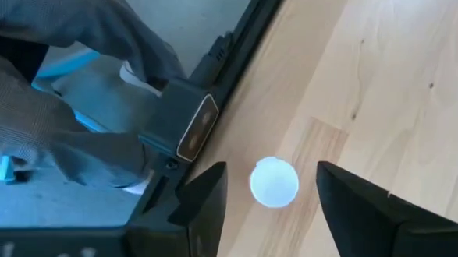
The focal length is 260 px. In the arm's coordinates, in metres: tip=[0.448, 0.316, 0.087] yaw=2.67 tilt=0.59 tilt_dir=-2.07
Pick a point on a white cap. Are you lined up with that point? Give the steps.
White cap: pixel (275, 184)
Spot straight below the gripper: (268, 179)
Gap right in the image ~ 0.004 m
Gap up in the image ~ -0.003 m
Image right, in the arm's axes = (cos(yaw), sin(yaw)) = (cos(2.67), sin(2.67)) = (-0.891, 0.454)
Image up, in the arm's axes = (-sin(yaw), cos(yaw)) = (-0.454, -0.891)
Move = gap right * image right + gap up * image up = 0.004 * (-0.891, 0.454) + (-0.003) * (-0.454, -0.891) = (-0.002, 0.004) m
New position = tip + move = (0.448, 0.316) + (-0.002, 0.004) = (0.446, 0.320) m
Distance to move = sqrt((-0.002)**2 + 0.004**2) = 0.004 m
Lined up (within 0.02 m)? 0.004 < 0.02, so yes
